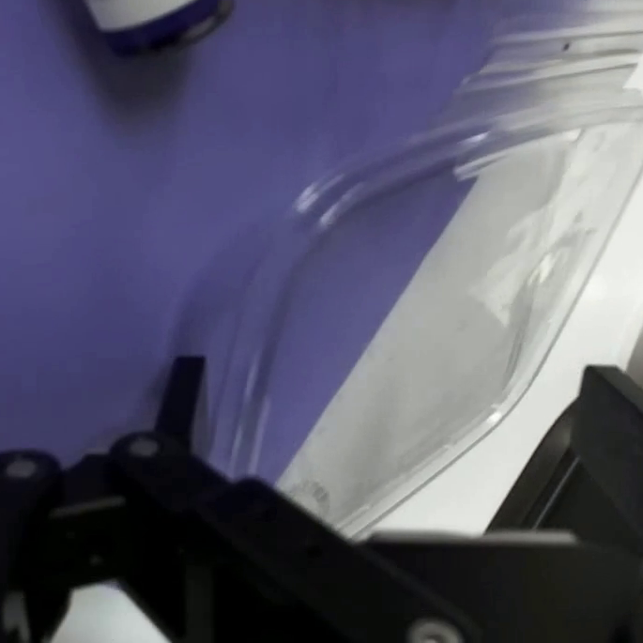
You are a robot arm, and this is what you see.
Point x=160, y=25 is 2 centimetres above the table.
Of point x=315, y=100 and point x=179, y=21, point x=315, y=100 is lower.
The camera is 12 centimetres above the table.
